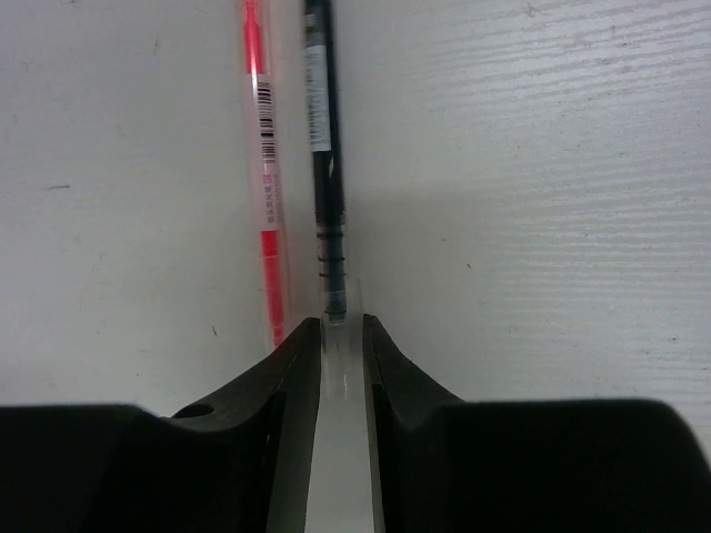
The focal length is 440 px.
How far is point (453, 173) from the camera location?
0.134 metres

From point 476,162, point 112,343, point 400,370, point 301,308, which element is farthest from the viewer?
point 112,343

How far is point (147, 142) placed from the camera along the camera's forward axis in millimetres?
154

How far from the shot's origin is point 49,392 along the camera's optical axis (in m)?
0.192

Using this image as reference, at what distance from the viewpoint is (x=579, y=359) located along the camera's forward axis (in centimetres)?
13.9

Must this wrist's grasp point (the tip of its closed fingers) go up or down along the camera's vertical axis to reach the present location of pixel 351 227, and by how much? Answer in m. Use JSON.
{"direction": "up", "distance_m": 0.033}

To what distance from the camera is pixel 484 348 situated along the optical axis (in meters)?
0.145

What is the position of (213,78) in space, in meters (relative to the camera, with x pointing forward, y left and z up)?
(0.143, 0.047, 0.063)

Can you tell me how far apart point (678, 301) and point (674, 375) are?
24 millimetres

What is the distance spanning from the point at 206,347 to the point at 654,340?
0.154 metres

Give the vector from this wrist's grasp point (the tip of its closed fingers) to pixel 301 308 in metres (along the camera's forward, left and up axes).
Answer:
(0.006, 0.015, 0.006)

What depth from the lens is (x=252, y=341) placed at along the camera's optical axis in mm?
163

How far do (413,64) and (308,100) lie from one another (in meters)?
0.034

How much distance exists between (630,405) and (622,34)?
4.78 inches

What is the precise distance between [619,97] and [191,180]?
13.6 centimetres

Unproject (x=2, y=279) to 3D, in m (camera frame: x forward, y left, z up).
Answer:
(0.183, 0.150, -0.004)

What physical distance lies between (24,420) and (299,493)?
0.220ft

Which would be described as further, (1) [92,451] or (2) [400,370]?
(2) [400,370]

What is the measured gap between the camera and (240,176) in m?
0.149

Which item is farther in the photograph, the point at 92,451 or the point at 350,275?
the point at 350,275

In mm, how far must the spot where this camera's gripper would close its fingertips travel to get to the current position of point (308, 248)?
29

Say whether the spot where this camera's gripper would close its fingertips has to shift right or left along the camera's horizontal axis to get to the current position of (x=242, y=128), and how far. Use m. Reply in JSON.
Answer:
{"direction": "left", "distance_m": 0.033}

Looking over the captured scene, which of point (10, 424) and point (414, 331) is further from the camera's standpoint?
point (414, 331)

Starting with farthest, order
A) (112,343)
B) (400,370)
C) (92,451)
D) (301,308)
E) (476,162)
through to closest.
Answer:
(112,343) → (301,308) → (476,162) → (400,370) → (92,451)

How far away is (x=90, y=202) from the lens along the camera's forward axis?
165 mm

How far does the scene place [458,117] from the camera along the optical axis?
13.0cm

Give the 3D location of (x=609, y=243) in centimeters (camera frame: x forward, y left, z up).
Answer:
(12.9, -7.5, 0.8)
